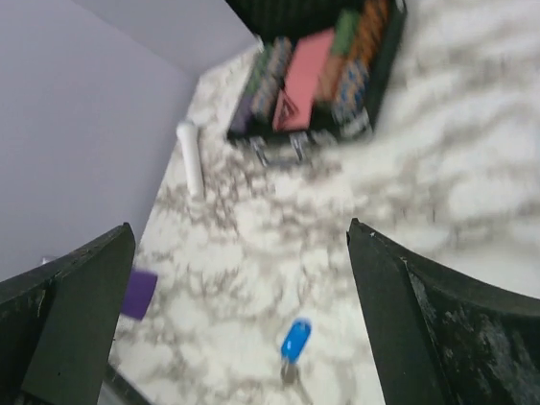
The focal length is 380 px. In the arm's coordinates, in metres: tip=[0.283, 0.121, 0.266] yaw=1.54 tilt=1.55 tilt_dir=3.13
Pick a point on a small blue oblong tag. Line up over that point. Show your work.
Small blue oblong tag: at (296, 338)
Where the gripper would land: (493, 345)
Offset right in the image ≈ -0.192 m
Offset up in the image ≈ 0.046 m
Image right, in the arm's axes = (cos(yaw), sin(yaw)) = (cos(1.54), sin(1.54)) = (0.031, 1.000)
Image up, in the arm's axes = (-sin(yaw), cos(yaw)) = (-1.000, 0.031)
Move = offset right × image right + offset up × image up = -0.192 × (0.031, 1.000) + 0.046 × (-1.000, 0.031) = (-0.052, -0.191) m
New position = tip + move = (0.283, 0.121) + (-0.052, -0.191) = (0.231, -0.070) m
Length of the move = √((-0.052)² + (-0.191)²) = 0.198 m
Lined up to begin with (within 0.02 m)? 0.198 ≥ 0.02, so no
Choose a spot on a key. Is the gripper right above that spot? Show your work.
Key: at (290, 373)
Where the gripper would land: (493, 345)
Offset right in the image ≈ -0.213 m
Offset up in the image ≈ 0.014 m (as if seen from straight overhead; perspective puts the point's pixel below the landing spot)
Image right, in the arm's axes = (cos(yaw), sin(yaw)) = (cos(1.54), sin(1.54)) = (0.031, 1.000)
Image up, in the arm's axes = (-sin(yaw), cos(yaw)) = (-1.000, 0.031)
Move = offset right × image right + offset up × image up = -0.213 × (0.031, 1.000) + 0.014 × (-1.000, 0.031) = (-0.021, -0.213) m
New position = tip + move = (0.283, 0.121) + (-0.021, -0.213) = (0.262, -0.092) m
Length of the move = √((-0.021)² + (-0.213)²) = 0.214 m
Lined up (within 0.02 m)? 0.214 ≥ 0.02, so no
